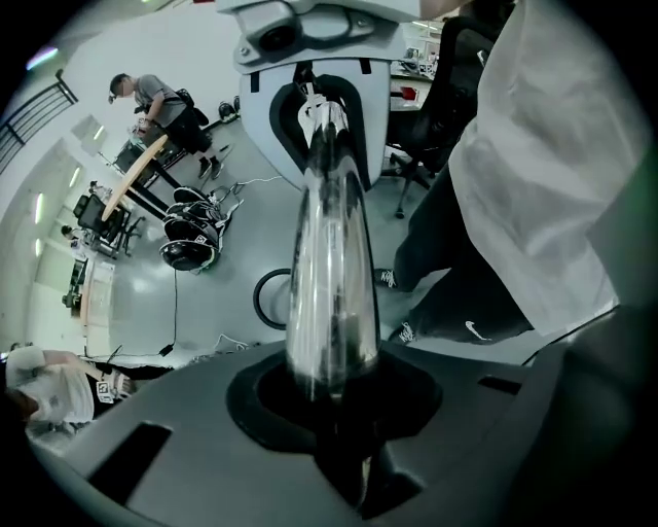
Prompt: Find the distance between point 373,174 and point 293,172. I need it in cm. No need to be exact. Reply in plain English.
Response: It's about 7cm.

Prompt: If I'm looking through this camera, how far away is point 372,227, in cm? No need to be exact. Reply in plain English.
Response: The depth is 103cm.

Prompt: How much distance separates the camera from point 373,174, in cm? No need to be exact. Reply in plain English.
Response: 12cm.

Prompt: How far would I have to move to get from point 263,245 to point 395,152 in a straight line, in cm? No need to be exact. Reply in plain English.
Response: That's roughly 149cm.

Prompt: Check whether point 382,282 lies at a greater depth than point 395,152. Write 1 for yes and 0 for no.
Response: 0

Prompt: Less than 4.6cm from the camera: is that where point 293,172 is? Write 1 for yes and 0 for no.
Response: 0

Prompt: Give the 3D distance separating point 372,227 and point 382,282. I need it in cm. No need to be exact. Reply in plain English.
Response: Straight line: 38cm.

Prompt: Can you tell how far point 263,245 is from the camera, in cm? No need to be exact. Reply in plain English.
Response: Approximately 108cm.

